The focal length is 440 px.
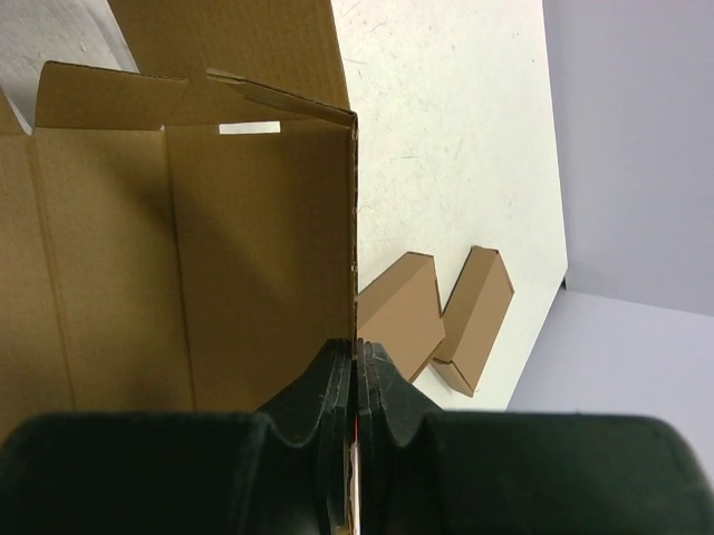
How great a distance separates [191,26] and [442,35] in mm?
262

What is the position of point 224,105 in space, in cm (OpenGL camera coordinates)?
(-4.9, 6.0, -16.3)

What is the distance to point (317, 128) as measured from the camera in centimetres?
14.5

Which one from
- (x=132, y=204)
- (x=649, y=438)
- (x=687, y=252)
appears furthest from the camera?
(x=687, y=252)

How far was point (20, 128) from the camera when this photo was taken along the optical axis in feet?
0.502

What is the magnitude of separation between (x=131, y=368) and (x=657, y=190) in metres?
0.667

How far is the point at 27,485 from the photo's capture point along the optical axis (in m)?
0.032

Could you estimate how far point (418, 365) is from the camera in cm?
35.6

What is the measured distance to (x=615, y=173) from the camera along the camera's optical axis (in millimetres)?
611

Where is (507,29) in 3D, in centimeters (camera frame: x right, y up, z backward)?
(15.5, 24.2, -44.4)

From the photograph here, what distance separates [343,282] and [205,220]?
0.242 feet

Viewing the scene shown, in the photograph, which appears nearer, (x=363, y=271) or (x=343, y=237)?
(x=343, y=237)

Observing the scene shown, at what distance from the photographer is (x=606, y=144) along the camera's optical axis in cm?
59.1

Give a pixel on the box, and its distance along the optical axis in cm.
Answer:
(201,256), 19.1 cm

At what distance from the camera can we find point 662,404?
0.615 meters

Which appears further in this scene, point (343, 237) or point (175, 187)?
point (175, 187)

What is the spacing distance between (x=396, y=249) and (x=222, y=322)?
0.189 metres

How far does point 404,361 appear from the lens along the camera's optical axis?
33.6 cm
